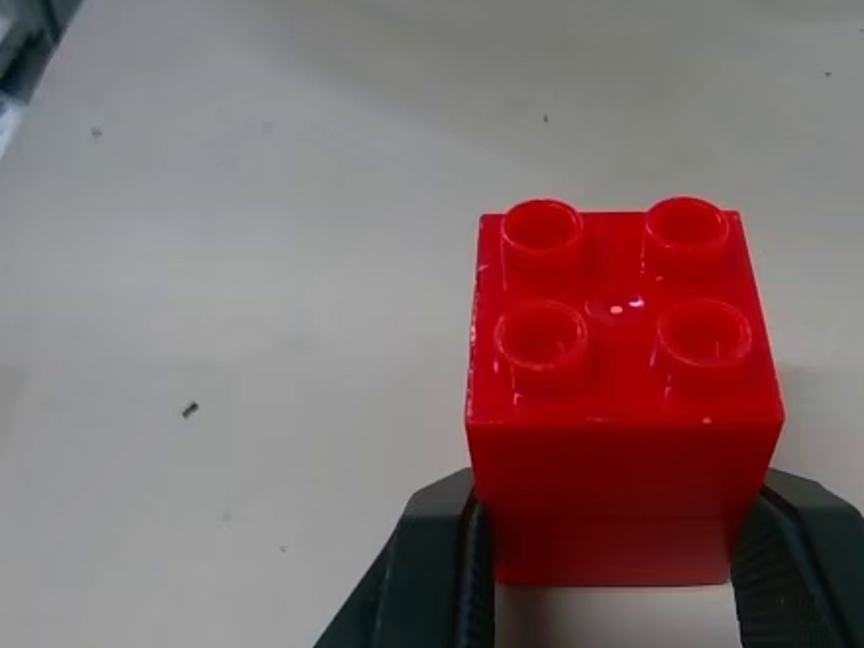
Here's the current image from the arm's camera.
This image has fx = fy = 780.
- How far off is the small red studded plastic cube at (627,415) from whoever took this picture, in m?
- 0.072 m.
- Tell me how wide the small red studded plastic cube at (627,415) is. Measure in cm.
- Close to 2.9 cm.
